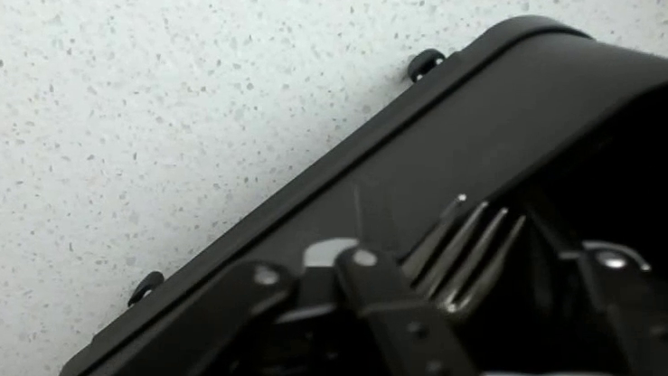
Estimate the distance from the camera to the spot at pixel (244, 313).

roughly 109 mm

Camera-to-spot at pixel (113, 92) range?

roughly 341 mm

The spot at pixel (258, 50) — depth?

roughly 337 mm

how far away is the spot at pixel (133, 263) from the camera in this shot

roughly 373 mm

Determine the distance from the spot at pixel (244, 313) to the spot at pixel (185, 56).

roughly 252 mm

